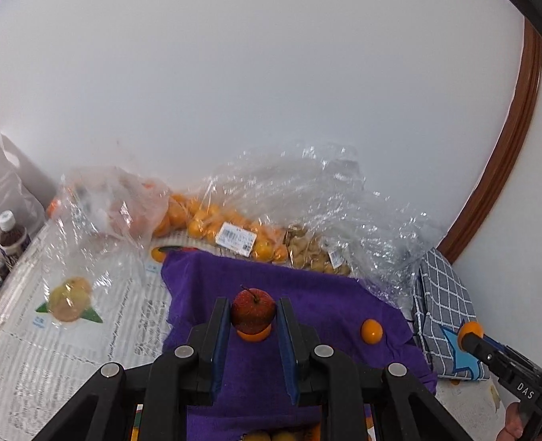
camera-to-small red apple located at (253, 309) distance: 10.8cm
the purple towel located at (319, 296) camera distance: 35.7cm
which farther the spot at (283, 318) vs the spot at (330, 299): The spot at (330, 299)
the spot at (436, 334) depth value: 34.9cm
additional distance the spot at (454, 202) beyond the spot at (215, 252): 18.6cm
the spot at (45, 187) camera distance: 35.8cm
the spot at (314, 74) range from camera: 35.1cm
